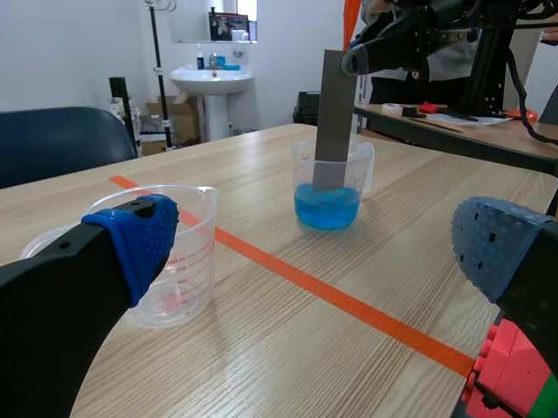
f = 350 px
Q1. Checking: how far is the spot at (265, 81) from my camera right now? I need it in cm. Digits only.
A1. 262.3

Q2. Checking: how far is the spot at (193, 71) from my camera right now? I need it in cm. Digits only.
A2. 250.6

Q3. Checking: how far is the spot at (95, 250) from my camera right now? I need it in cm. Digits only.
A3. 7.7

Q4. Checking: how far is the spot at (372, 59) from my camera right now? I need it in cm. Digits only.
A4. 34.6

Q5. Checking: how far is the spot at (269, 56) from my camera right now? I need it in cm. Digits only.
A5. 255.5

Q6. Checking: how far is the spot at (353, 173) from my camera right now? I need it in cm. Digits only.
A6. 36.9

